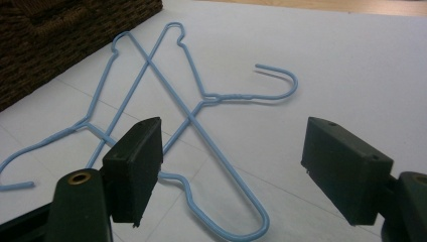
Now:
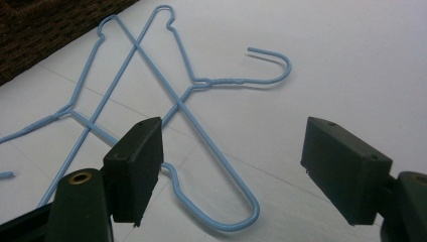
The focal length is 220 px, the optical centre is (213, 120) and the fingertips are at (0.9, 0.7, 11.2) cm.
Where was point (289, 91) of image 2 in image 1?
[296, 106]
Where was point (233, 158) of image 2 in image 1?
[242, 171]
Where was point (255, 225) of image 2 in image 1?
[265, 237]
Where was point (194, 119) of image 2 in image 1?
[205, 133]
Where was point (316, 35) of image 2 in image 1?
[321, 52]
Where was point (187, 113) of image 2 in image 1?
[198, 127]
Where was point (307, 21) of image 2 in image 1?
[312, 38]
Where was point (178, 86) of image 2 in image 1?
[189, 100]
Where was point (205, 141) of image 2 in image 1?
[216, 154]
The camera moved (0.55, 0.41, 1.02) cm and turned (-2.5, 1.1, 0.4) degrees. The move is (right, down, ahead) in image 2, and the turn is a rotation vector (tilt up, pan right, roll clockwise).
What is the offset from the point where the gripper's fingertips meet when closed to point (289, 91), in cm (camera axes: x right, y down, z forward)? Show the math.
Same point in image 1: (296, 106)
Lens distortion: small
Corrected for the turn = (296, 106) rotated by (2.5, -1.1, -0.4) degrees = (291, 96)
Parallax in y = 96 - 91 = 5 px, too small to triangulate
Depth by eye ≈ 20.6 cm
Right of the camera = (x - centre x) * depth / focal length = (289 - 213) * 20.6 / 220 = 7.1 cm
Down from the camera = (y - centre y) * depth / focal length = (91 - 120) * 20.6 / 220 = -2.7 cm
From the fingertips = (right, down, depth) - fingertips = (7.1, -2.7, 20.6) - (0.9, 0.7, 11.2) = (6.2, -3.4, 9.4) cm
Between the fingers? no
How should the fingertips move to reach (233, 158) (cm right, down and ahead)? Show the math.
Same point in image 1: (242, 171)
Lens distortion: small
Corrected for the turn = (242, 171) rotated by (2.5, -1.1, -0.4) degrees = (238, 161)
Parallax in x = 238 - 233 = 5 px, too small to triangulate
Depth by eye ≈ 17.1 cm
Right of the camera = (x - centre x) * depth / focal length = (233 - 213) * 17.1 / 220 = 1.6 cm
Down from the camera = (y - centre y) * depth / focal length = (158 - 120) * 17.1 / 220 = 3.0 cm
From the fingertips = (right, down, depth) - fingertips = (1.6, 3.0, 17.1) - (0.9, 0.7, 11.2) = (0.7, 2.3, 5.9) cm
Between the fingers? no
